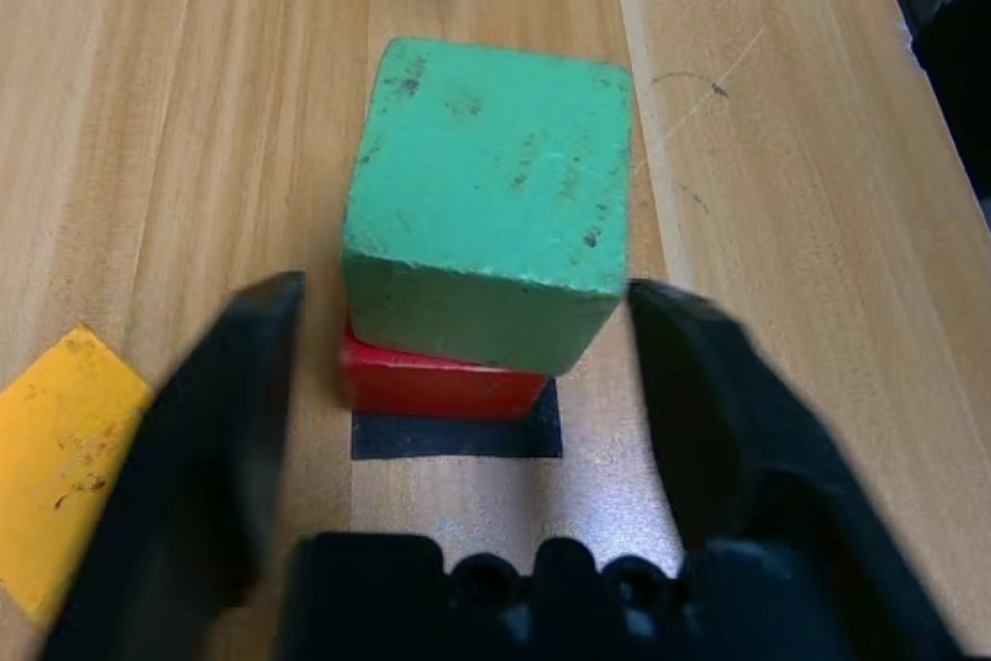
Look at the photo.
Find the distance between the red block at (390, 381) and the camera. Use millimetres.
141 mm or so.
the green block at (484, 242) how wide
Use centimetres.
My estimate is 3.7 cm.
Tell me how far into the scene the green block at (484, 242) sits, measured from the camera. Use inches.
I'd say 3.6 in.
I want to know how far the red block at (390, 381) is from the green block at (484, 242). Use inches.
~2.3 in
